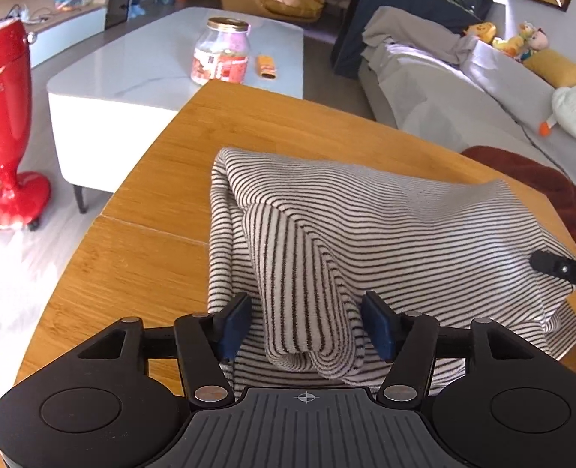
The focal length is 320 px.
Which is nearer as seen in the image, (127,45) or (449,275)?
(449,275)

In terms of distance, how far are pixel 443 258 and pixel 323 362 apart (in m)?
0.101

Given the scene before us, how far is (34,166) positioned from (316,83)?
5.438 feet

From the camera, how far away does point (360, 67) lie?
2049mm

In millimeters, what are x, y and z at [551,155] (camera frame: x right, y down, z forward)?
(1066, -312, 947)

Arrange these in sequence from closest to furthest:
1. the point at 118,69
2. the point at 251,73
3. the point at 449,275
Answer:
1. the point at 449,275
2. the point at 118,69
3. the point at 251,73

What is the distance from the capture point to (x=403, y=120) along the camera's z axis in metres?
1.136

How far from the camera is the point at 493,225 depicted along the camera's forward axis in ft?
0.684

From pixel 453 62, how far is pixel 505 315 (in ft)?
6.917

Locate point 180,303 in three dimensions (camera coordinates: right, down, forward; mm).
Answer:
(-59, 38, 167)

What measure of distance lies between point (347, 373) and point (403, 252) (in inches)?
3.07

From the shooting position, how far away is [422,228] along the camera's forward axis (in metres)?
0.191

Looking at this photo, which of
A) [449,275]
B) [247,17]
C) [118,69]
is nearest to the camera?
[449,275]

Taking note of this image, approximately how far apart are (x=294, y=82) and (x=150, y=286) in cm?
70.2

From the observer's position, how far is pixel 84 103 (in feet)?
1.647

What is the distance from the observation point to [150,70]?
611 mm

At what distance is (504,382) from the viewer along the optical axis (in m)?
0.055

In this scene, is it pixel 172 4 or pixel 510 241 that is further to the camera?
pixel 172 4

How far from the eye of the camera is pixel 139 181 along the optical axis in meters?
0.221

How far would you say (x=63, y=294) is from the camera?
0.481 feet

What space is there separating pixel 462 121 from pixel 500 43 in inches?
53.50

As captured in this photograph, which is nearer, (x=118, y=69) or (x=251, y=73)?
(x=118, y=69)

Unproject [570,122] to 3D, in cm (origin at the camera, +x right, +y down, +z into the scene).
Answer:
(106.8, -41.7, 80.5)
